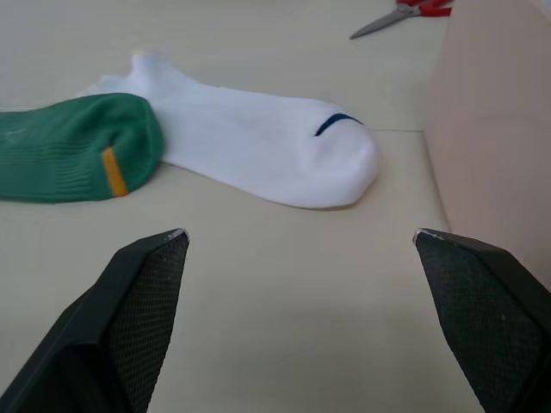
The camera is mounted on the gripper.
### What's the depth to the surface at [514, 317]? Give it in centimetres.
Depth: 6.1 cm.

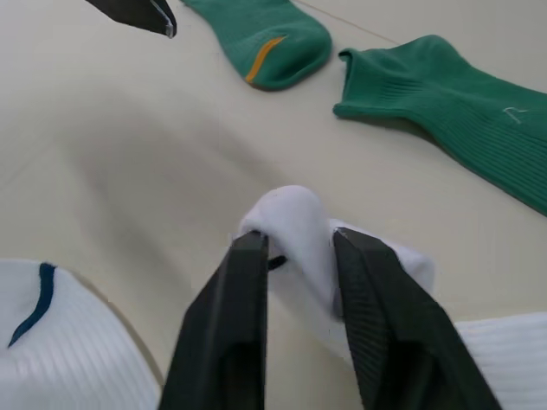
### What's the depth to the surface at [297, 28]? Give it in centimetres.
Depth: 25.3 cm.

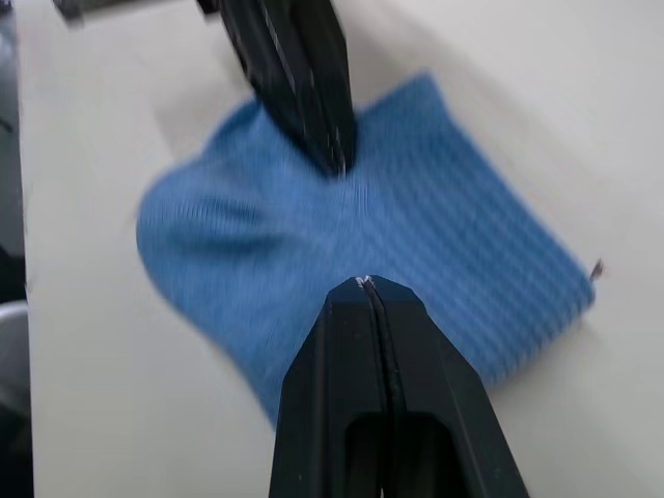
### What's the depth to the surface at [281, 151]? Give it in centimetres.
Depth: 14.6 cm.

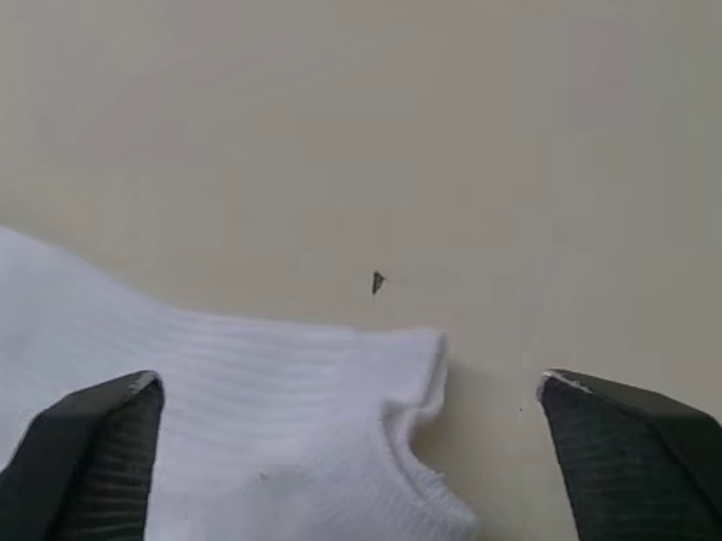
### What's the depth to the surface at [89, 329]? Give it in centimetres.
Depth: 17.6 cm.

